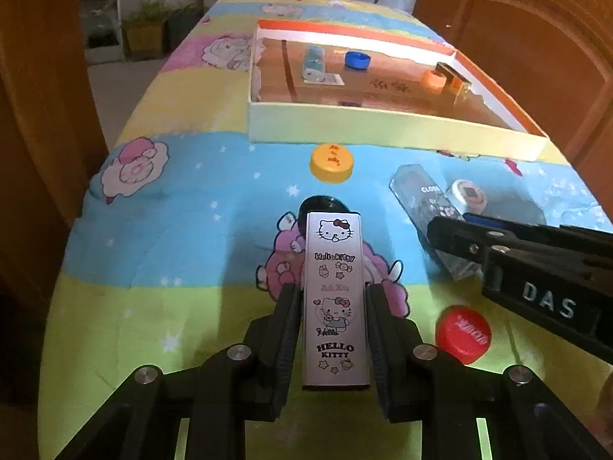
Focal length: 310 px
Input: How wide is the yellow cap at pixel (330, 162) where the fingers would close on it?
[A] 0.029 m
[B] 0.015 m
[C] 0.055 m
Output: A
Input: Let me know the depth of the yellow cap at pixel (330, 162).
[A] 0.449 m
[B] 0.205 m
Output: B
